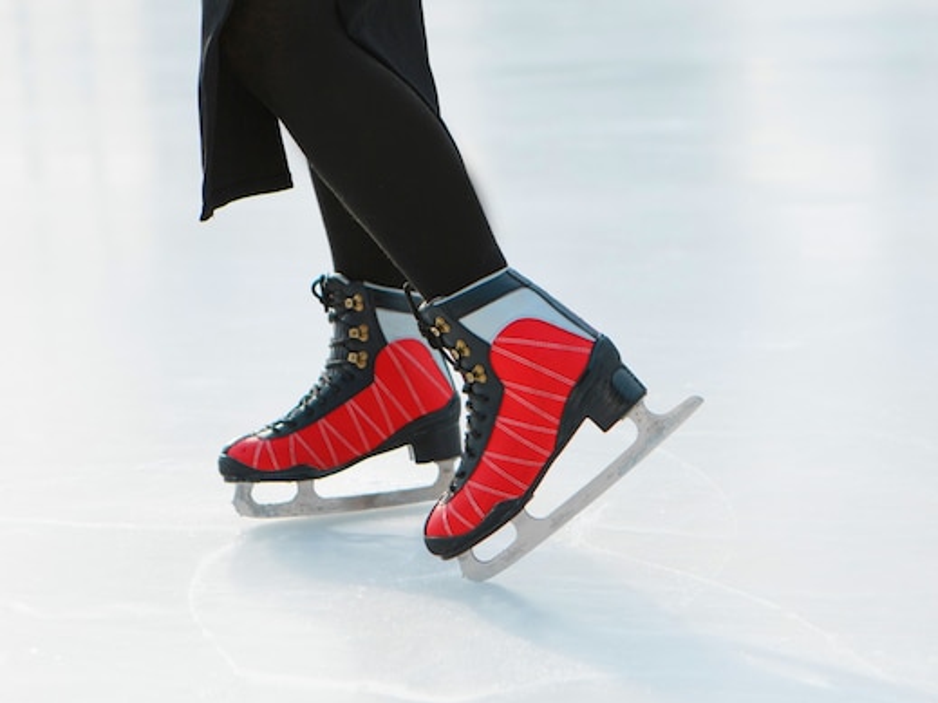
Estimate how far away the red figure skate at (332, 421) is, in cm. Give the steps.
Endpoints: (335, 274), (335, 513)
Actual span ≈ 25.6 cm
Span in the image = 513 − 274 = 239 px
Focal length ≈ 5700 px
Distance from the camera = focal length × actual span ÷ span in the image = 5700 × 25.6 ÷ 239 = 610.5 cm
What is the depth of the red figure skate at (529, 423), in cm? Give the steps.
Endpoints: (498, 270), (498, 573)
Actual span ≈ 30.9 cm
Span in the image = 573 − 270 = 303 px
Distance from the camera = focal length × actual span ÷ span in the image = 5700 × 30.9 ÷ 303 = 581.3 cm
